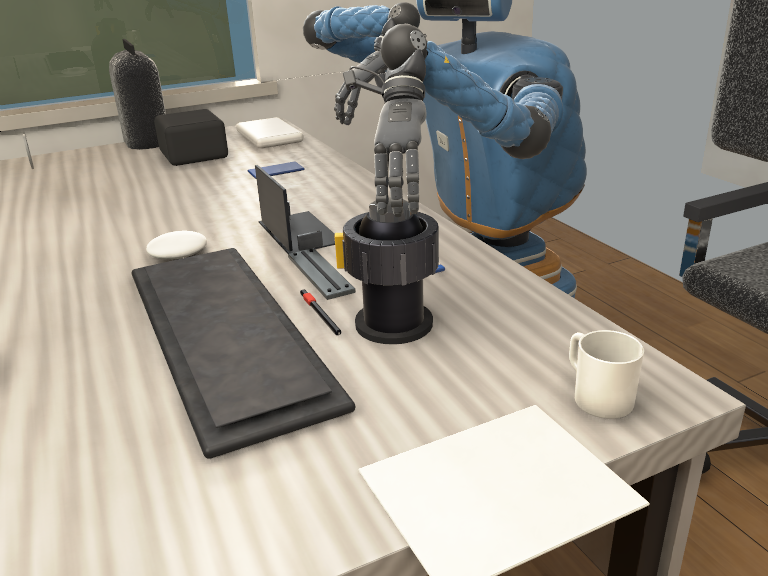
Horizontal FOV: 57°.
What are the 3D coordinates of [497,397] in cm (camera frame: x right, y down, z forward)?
(16.6, 16.0, 102.9)

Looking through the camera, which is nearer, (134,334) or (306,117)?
(134,334)

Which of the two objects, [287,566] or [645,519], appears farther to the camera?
[645,519]

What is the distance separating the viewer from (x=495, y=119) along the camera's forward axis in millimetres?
1151

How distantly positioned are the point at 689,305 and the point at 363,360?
2.063 metres

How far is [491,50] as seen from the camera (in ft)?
5.441

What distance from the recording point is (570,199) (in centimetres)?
178.5

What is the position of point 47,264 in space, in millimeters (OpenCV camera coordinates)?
(-723, -51, 1510)

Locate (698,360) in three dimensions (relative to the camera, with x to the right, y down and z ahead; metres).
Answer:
(1.090, 0.251, 2.435)

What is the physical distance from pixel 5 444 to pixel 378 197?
626 millimetres

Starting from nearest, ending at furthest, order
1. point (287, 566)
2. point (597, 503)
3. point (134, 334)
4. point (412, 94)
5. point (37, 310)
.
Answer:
1. point (287, 566)
2. point (597, 503)
3. point (412, 94)
4. point (134, 334)
5. point (37, 310)

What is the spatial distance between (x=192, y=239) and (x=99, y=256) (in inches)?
8.21

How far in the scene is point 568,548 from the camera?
173.1cm

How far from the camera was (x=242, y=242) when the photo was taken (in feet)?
5.174

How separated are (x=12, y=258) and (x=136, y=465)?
84.5cm

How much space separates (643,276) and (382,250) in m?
2.233

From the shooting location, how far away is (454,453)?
0.918 metres

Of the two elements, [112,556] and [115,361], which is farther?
[115,361]

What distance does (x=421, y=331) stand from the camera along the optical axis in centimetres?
118.0

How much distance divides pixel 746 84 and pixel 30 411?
1.527 meters

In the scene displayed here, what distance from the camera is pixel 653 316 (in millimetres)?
2713

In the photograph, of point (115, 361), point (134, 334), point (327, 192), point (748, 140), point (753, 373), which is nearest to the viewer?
point (115, 361)

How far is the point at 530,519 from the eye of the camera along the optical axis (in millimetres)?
812
